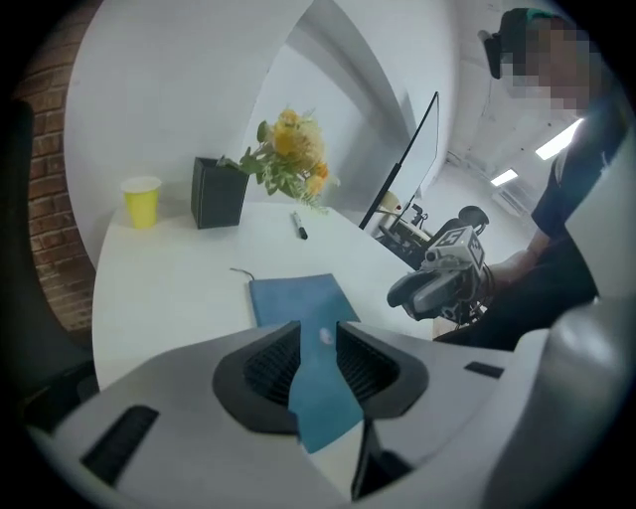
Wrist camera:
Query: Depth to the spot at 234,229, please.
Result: ~11.6 in
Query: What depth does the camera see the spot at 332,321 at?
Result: ~8.4 in
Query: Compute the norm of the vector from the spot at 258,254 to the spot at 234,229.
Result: ~3.5 in
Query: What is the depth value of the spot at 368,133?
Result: ~32.5 in
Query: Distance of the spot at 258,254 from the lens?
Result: ~10.6 in
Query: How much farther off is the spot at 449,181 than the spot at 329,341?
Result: ~139.9 in
